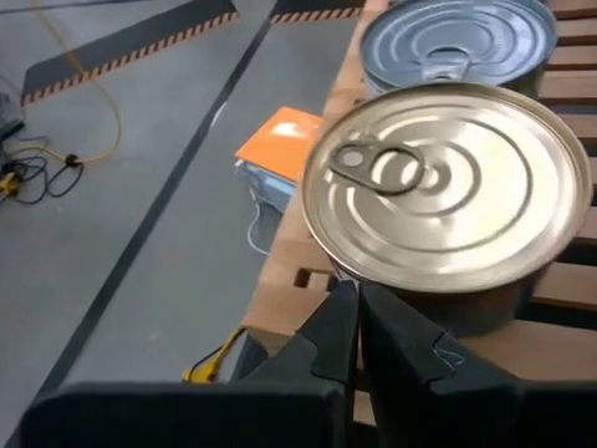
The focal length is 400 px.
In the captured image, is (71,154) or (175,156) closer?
(175,156)

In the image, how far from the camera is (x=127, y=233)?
5.444 ft

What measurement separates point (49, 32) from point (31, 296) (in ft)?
7.590

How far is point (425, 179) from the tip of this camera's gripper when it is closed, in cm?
4.7

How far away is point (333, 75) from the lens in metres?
1.907

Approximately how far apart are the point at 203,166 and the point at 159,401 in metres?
1.801

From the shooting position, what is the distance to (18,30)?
3133 mm

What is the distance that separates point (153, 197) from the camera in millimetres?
1742

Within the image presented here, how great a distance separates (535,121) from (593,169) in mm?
45

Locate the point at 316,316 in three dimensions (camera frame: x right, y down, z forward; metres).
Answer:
(0.004, 0.019, 0.081)

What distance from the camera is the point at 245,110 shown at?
6.308ft

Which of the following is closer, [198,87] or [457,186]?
[457,186]

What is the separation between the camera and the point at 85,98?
237.1 centimetres

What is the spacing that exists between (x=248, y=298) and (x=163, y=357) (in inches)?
12.65

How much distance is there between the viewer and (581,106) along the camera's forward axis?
17.8 centimetres

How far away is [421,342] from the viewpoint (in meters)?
0.069

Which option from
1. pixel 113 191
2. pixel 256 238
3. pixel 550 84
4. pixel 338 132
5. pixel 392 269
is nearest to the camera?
pixel 392 269

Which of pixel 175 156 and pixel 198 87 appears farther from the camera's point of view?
pixel 198 87

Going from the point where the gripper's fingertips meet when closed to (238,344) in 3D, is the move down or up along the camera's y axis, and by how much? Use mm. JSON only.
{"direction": "down", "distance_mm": 352}

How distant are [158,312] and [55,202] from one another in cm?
89.9

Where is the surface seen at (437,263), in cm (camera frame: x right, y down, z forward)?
(4.0, 1.1, 11.4)

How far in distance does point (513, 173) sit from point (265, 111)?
6.035 feet

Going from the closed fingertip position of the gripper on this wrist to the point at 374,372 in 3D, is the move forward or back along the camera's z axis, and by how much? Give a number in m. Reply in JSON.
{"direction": "back", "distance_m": 0.024}

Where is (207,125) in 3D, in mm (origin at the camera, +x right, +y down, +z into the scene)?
(-430, -466, 1934)

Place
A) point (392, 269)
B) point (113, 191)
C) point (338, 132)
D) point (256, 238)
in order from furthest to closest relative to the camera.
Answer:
point (113, 191)
point (256, 238)
point (338, 132)
point (392, 269)

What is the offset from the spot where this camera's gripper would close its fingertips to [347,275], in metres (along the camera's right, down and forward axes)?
(-0.001, -0.004, 0.018)

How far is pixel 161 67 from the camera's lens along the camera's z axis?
2.351 meters
